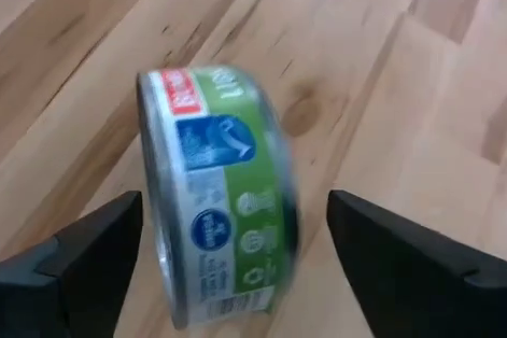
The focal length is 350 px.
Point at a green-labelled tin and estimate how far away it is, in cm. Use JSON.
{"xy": [216, 154], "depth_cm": 8.5}
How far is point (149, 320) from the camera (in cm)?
14.7
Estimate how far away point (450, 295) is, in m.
0.06
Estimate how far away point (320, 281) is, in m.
0.16
